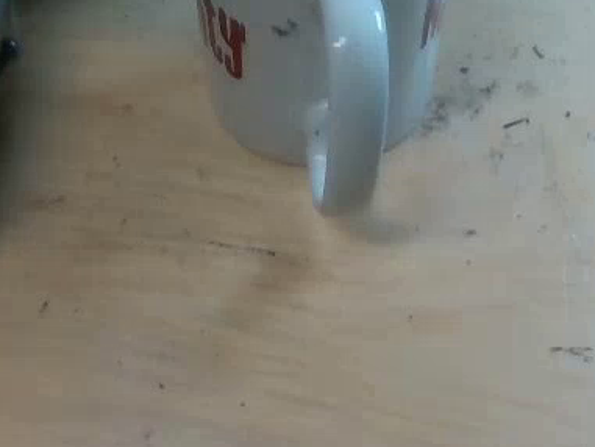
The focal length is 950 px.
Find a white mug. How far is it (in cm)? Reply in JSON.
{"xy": [297, 69], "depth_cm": 29.1}
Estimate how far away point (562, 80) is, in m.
0.349
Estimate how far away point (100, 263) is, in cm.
31.6
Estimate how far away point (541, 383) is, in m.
0.287
